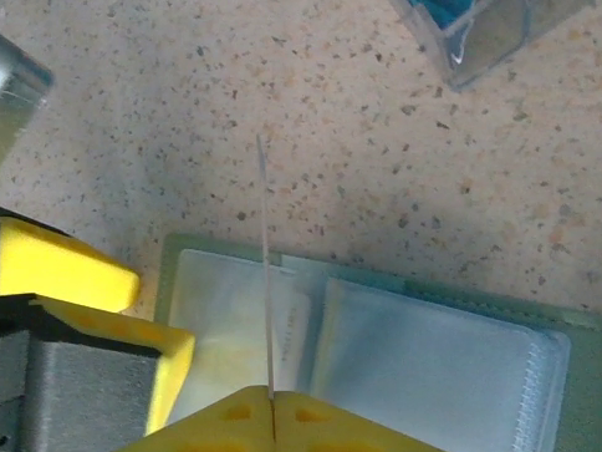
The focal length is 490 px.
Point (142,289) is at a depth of 21 centimeters.
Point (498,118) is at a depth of 14 centimeters.
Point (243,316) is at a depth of 17 centimeters.
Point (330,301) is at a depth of 16 centimeters.
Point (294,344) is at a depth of 16 centimeters.
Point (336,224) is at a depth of 16 centimeters.
